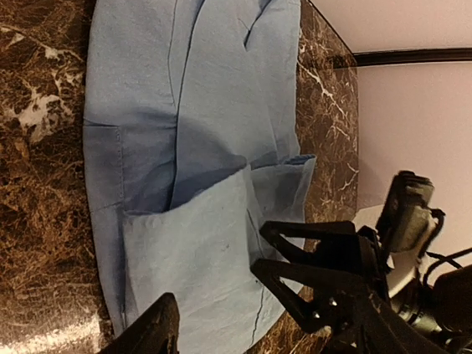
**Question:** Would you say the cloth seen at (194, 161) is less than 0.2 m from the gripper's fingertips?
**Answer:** yes

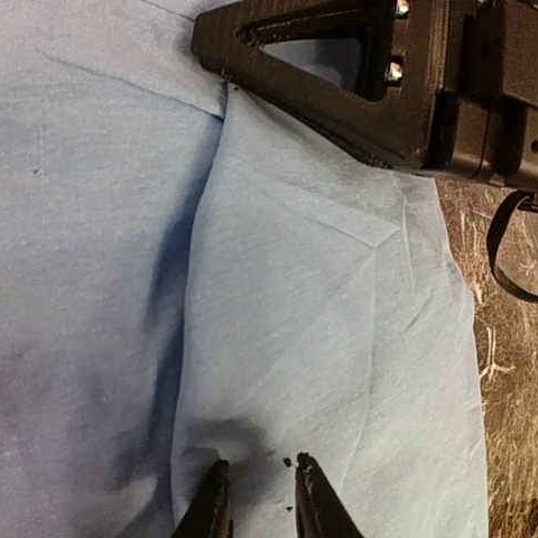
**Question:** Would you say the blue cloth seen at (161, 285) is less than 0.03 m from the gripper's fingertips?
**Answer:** no

